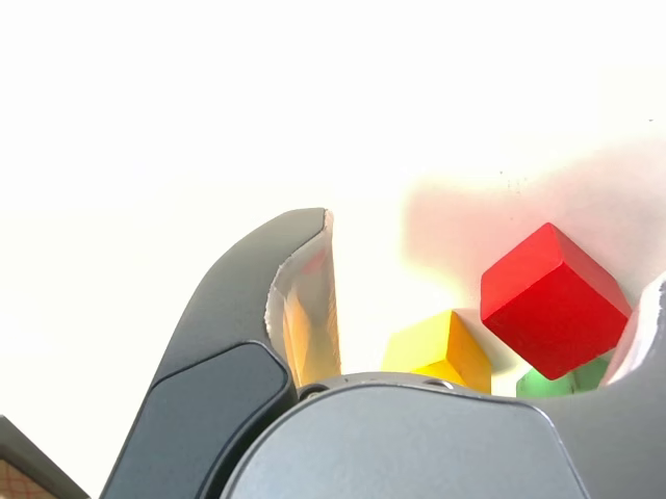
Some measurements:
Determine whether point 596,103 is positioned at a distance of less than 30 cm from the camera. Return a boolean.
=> true
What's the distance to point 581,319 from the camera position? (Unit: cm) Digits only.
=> 15.3
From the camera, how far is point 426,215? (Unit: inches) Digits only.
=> 7.7
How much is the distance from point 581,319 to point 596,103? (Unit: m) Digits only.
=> 0.083
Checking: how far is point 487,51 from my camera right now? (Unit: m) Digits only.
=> 0.160
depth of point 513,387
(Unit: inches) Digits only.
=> 8.8
